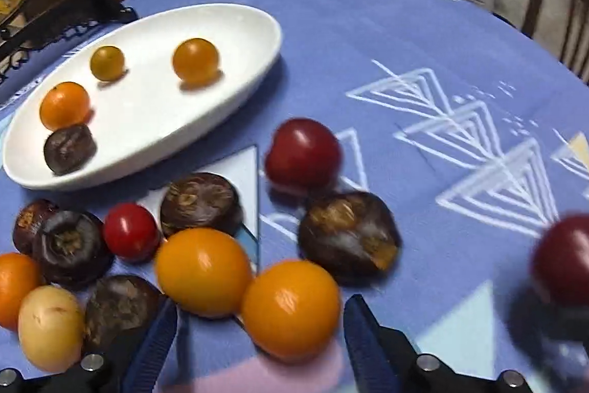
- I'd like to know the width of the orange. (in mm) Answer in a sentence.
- The orange measures 35 mm across.
